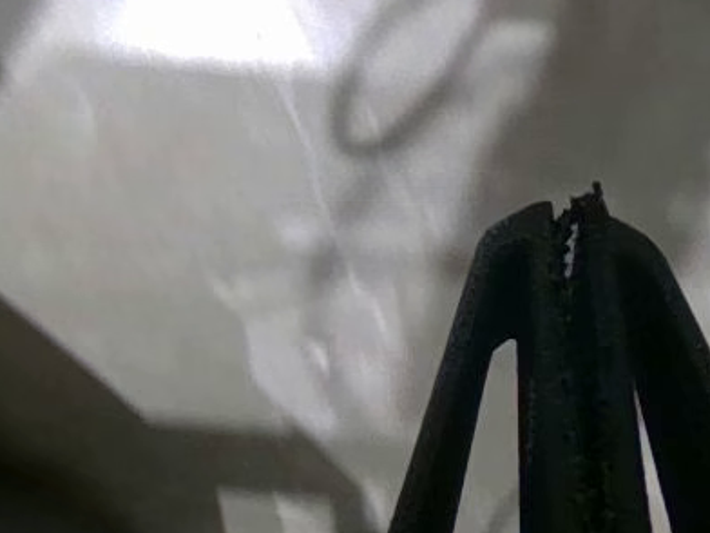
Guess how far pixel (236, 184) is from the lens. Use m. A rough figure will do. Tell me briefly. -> Depth: 0.54 m.
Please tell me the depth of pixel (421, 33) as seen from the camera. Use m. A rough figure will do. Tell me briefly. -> The depth is 0.51 m.
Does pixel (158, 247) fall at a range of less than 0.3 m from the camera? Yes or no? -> No.
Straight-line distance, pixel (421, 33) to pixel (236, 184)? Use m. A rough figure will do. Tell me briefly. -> About 0.11 m apart.
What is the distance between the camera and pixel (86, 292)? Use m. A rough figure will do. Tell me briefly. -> Depth: 0.57 m.
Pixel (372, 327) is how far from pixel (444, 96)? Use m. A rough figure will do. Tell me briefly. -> 0.11 m or so.
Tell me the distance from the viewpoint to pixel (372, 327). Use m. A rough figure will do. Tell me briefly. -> Close to 0.55 m.
